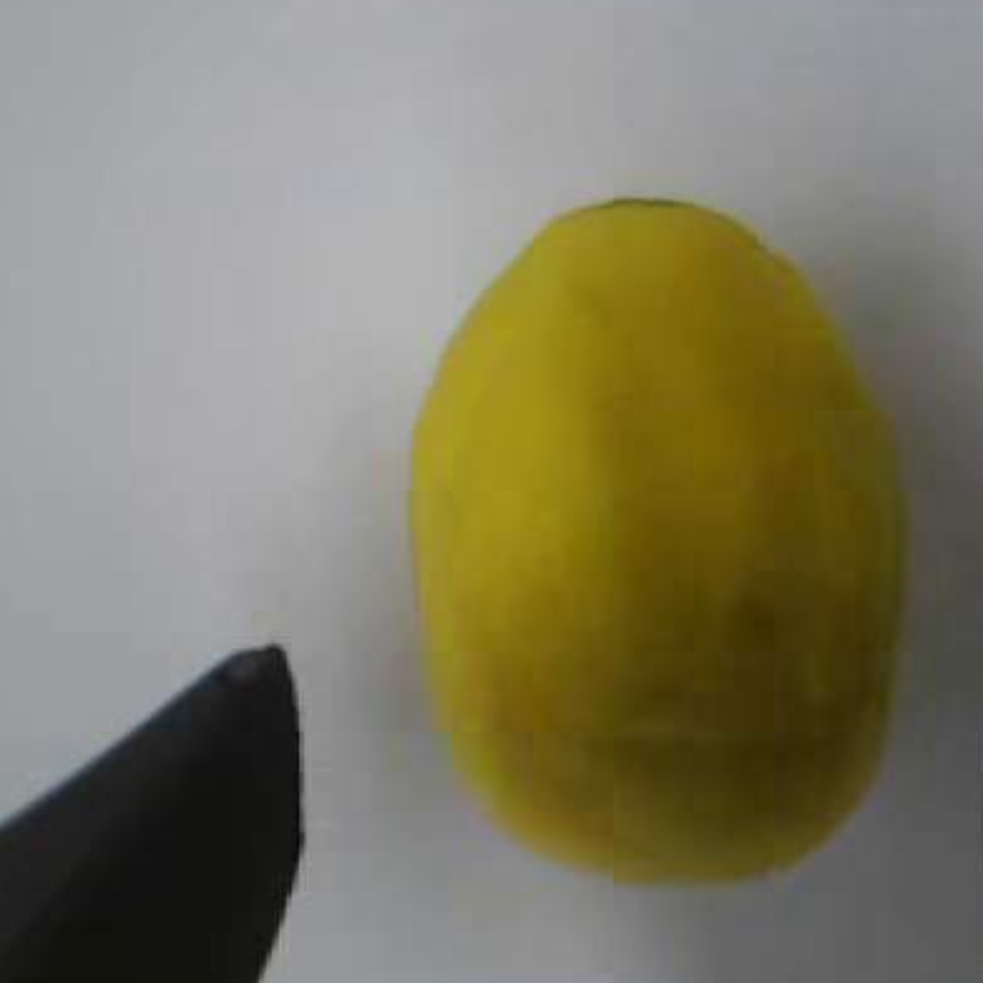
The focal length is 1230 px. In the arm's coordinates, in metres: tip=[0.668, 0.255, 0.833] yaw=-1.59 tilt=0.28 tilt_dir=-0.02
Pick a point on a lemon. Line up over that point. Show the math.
Lemon: at (659, 539)
Where the gripper would land: (639, 673)
Gap right in the picture ≈ 0.001 m
Gap up in the picture ≈ 0.023 m
Picture right, in the arm's axes = (cos(yaw), sin(yaw)) = (cos(-1.59), sin(-1.59)) = (-0.019, -1.000)
Picture up, in the arm's axes = (-sin(yaw), cos(yaw)) = (1.000, -0.019)
Move = gap right * picture right + gap up * picture up = 0.001 * (-0.019, -1.000) + 0.023 * (1.000, -0.019) = (0.023, -0.001) m
Goal = tip + move = (0.668, 0.255) + (0.023, -0.001) = (0.691, 0.254) m
Distance to move = sqrt(0.023^2 + (-0.001)^2) = 0.023 m
Lined up already (within 0.02 m)? 0.023 >= 0.02, so no
